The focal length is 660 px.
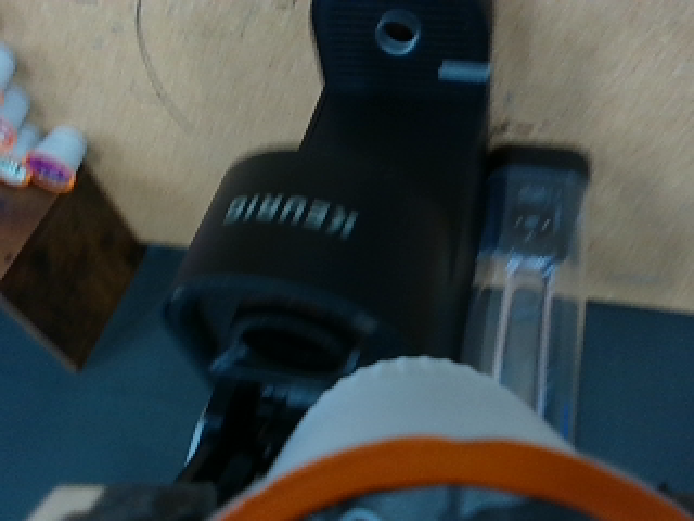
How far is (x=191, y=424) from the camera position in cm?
63.9

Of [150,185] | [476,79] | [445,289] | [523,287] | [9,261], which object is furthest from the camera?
[150,185]

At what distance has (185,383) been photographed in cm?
66.9

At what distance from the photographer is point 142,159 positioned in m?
0.666

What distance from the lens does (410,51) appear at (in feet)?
1.454

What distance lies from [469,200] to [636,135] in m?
0.162

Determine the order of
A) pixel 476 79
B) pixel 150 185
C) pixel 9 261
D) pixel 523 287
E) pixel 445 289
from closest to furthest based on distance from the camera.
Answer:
pixel 445 289 < pixel 523 287 < pixel 476 79 < pixel 9 261 < pixel 150 185

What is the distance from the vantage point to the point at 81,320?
0.712 meters

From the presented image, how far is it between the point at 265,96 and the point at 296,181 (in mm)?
292

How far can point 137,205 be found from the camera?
28.97 inches

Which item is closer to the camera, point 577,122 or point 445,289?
point 445,289

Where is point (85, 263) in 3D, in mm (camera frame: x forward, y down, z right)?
(709, 5, -290)

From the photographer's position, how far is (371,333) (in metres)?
0.263

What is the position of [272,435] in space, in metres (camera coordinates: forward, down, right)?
(0.332, 0.088, -0.043)

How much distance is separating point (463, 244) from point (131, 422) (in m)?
0.418

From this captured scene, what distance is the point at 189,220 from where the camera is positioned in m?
0.735

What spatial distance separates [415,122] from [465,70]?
47 millimetres

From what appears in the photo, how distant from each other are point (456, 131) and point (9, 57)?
0.402 meters

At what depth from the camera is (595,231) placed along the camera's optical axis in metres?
0.585

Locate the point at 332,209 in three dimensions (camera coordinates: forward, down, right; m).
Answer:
(0.274, -0.021, -0.011)

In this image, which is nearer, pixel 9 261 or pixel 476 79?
pixel 476 79

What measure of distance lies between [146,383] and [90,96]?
0.285 m

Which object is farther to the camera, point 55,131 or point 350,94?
point 55,131
